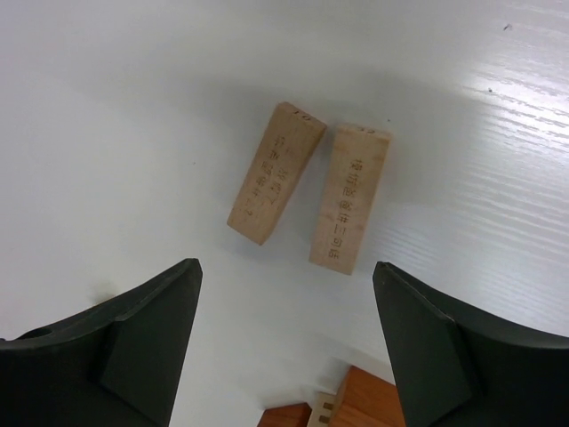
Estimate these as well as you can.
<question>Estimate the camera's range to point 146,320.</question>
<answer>93 mm</answer>
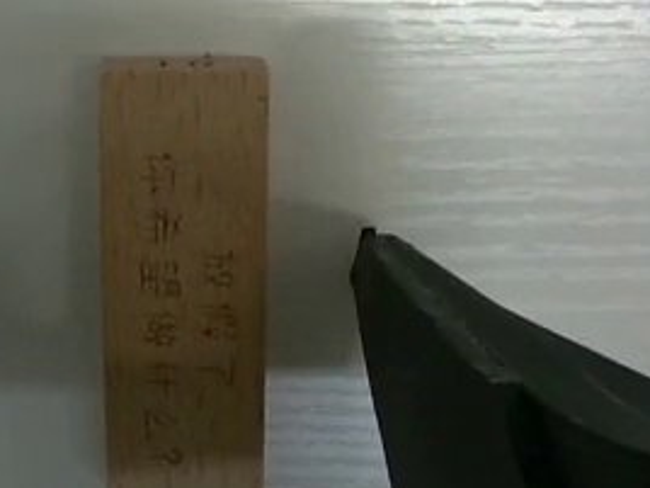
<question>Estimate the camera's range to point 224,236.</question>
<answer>136 mm</answer>
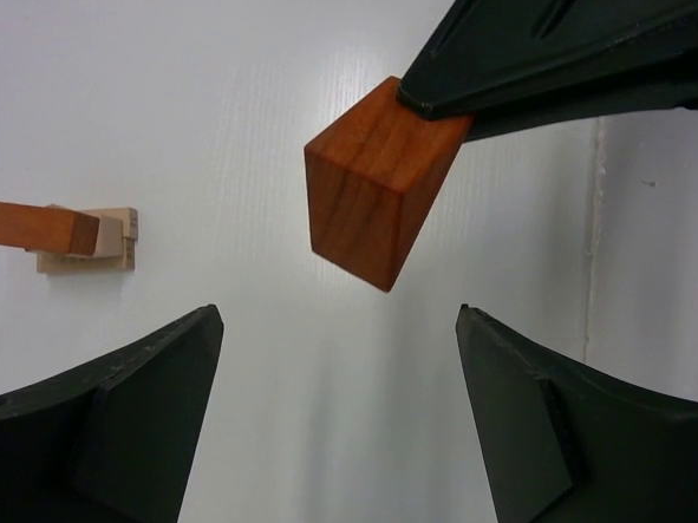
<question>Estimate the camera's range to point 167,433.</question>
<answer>112 mm</answer>
